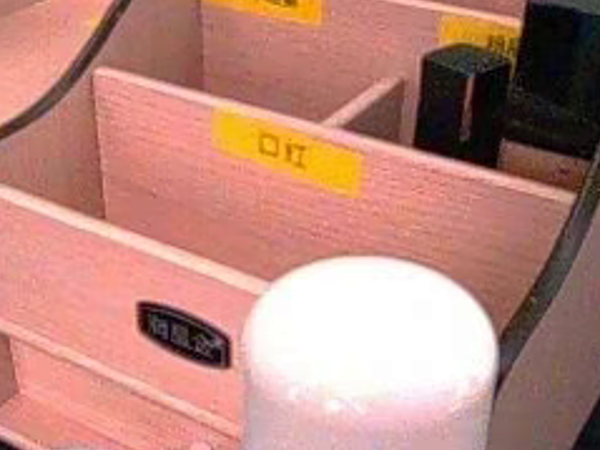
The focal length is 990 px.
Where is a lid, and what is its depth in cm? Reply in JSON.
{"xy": [367, 350], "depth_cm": 12.9}
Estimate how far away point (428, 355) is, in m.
0.129
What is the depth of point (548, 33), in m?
0.249
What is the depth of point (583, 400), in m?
0.309
